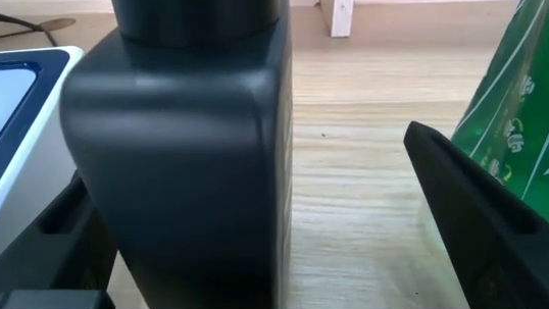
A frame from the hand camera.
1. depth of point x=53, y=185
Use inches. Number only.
4.6
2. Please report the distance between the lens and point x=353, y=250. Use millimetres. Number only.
148
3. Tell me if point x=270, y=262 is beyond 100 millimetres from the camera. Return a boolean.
false
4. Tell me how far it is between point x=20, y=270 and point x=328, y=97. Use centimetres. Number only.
21.0
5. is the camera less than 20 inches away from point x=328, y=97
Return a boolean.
true
